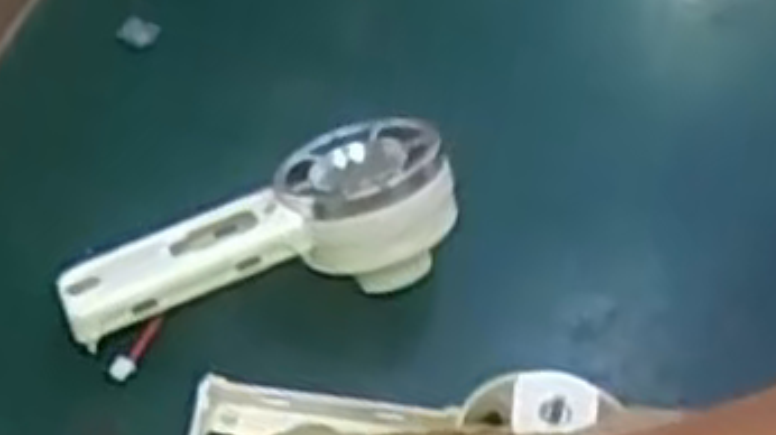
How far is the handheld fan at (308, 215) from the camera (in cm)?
37.5
